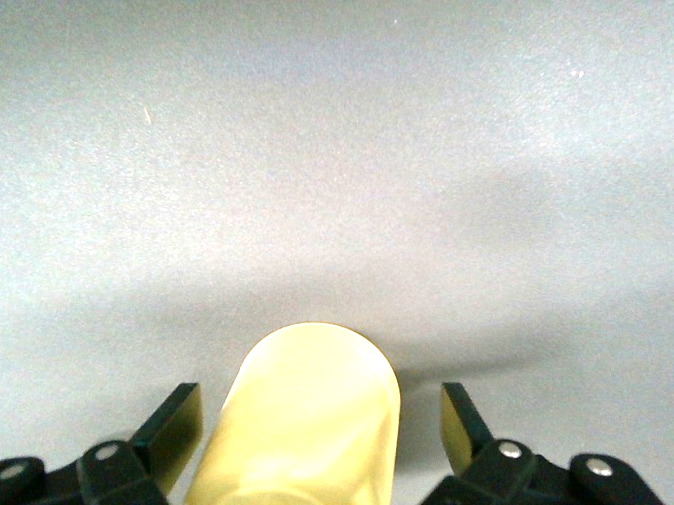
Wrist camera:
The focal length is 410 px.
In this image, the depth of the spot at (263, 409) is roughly thirteen centimetres.
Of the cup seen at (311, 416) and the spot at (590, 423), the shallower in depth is the cup seen at (311, 416).
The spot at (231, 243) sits eighteen centimetres from the camera.
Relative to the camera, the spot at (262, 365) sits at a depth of sixteen centimetres.
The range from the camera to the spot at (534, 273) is seventeen centimetres.
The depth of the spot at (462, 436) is twelve centimetres.
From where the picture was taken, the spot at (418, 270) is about seventeen centimetres away.
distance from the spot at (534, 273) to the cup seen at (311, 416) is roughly eleven centimetres
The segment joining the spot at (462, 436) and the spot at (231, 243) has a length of twelve centimetres.
